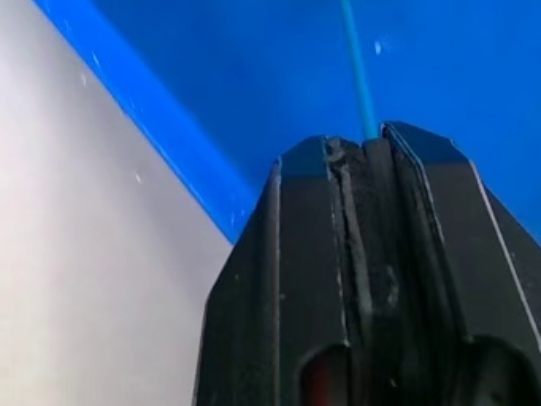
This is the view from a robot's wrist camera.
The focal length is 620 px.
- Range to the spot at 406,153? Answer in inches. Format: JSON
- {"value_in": 3.0}
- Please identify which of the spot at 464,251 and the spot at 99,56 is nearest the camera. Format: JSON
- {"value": "spot at 464,251"}
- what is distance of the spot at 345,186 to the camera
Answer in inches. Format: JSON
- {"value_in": 3.0}
